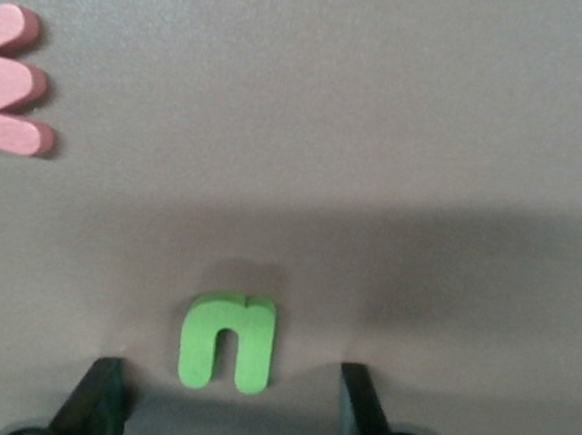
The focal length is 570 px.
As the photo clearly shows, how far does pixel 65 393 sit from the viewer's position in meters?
0.154

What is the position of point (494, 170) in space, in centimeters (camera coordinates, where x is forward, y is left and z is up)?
(14.5, -5.2, 1.2)

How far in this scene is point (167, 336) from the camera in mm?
152

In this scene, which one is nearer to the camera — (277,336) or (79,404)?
(79,404)

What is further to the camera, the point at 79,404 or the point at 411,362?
the point at 411,362

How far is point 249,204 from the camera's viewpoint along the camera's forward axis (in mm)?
145

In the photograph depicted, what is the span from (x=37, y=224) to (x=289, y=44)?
80 mm

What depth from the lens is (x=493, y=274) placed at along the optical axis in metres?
0.150

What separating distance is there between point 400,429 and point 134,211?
0.304 ft

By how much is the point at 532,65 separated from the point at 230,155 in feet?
0.257

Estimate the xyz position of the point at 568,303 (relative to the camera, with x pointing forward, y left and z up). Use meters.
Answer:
(0.152, -0.073, -0.023)

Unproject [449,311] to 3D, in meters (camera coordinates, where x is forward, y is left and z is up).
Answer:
(0.152, -0.041, -0.024)

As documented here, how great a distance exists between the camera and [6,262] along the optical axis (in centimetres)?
14.7

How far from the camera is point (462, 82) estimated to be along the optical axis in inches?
5.52

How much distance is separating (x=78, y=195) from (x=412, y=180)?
0.086 metres

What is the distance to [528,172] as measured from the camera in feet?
0.476

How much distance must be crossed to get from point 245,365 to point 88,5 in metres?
0.098

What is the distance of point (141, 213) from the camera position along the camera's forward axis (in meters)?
0.145

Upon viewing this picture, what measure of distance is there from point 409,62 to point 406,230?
0.140 ft

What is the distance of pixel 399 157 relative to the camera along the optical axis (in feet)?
0.471
